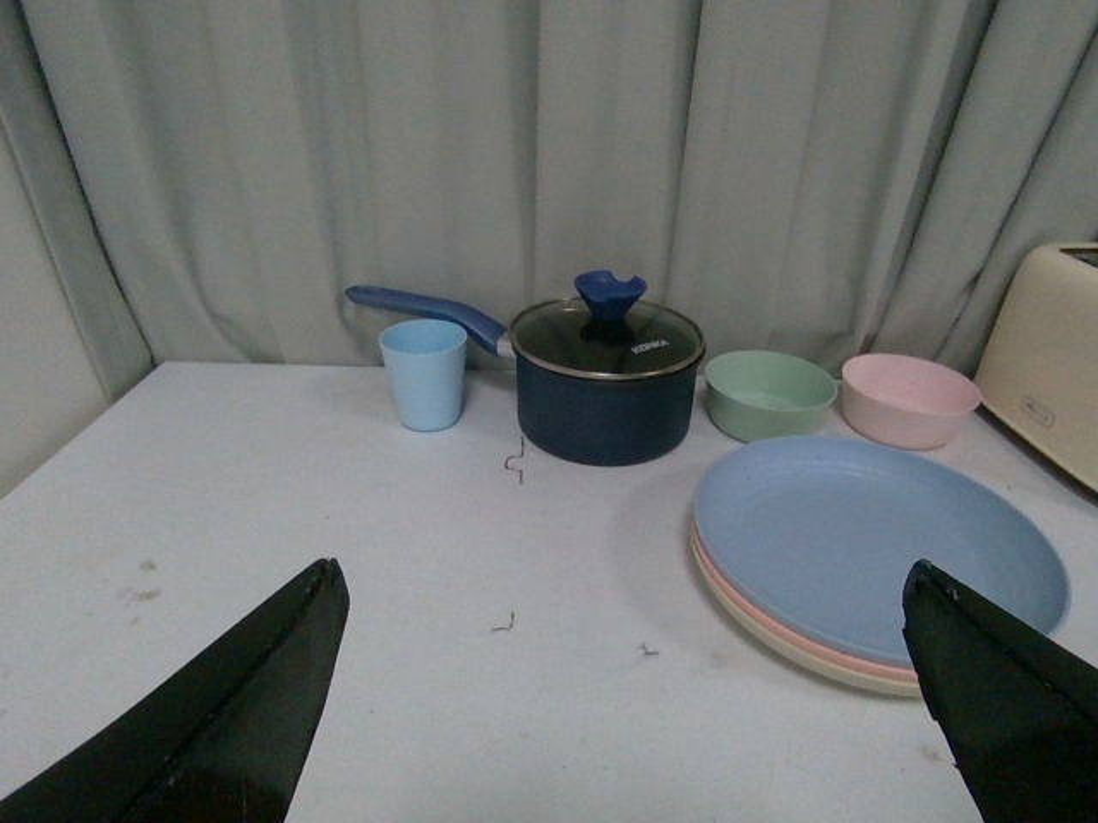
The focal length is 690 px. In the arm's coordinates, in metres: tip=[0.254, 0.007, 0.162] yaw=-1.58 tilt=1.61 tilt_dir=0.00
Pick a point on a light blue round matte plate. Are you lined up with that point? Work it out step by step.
Light blue round matte plate: pixel (814, 523)
Where the gripper would land, going straight down: below the picture
Error right in the picture ≈ 0.195 m
Error up in the picture ≈ 0.332 m
Picture right, in the arm's axes = (cos(yaw), sin(yaw)) = (cos(-1.58), sin(-1.58)) = (-0.009, -1.000)
Picture up, in the arm's axes = (-sin(yaw), cos(yaw)) = (1.000, -0.009)
Move = error right × picture right + error up × picture up = 0.195 × (-0.009, -1.000) + 0.332 × (1.000, -0.009) = (0.330, -0.198) m
Goal = tip + move = (0.254, 0.007) + (0.330, -0.198) = (0.584, -0.191) m
Length of the move = √(0.330² + (-0.198)²) = 0.385 m
Lined up (within 0.02 m)? 0.385 ≥ 0.02, so no
